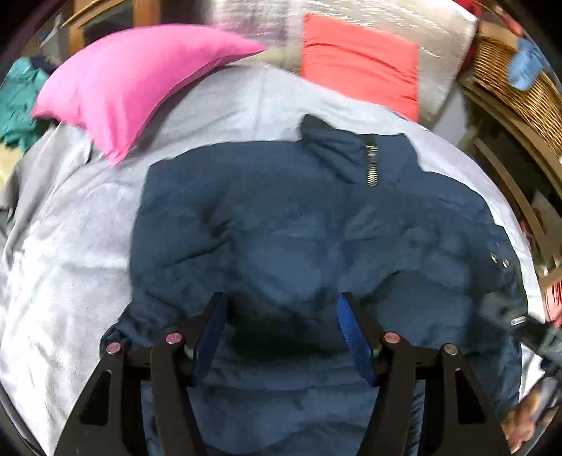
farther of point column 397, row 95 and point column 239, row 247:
Point column 397, row 95.
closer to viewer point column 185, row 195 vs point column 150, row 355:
Point column 150, row 355.
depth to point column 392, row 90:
18.8 in.
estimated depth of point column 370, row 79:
18.5 in.
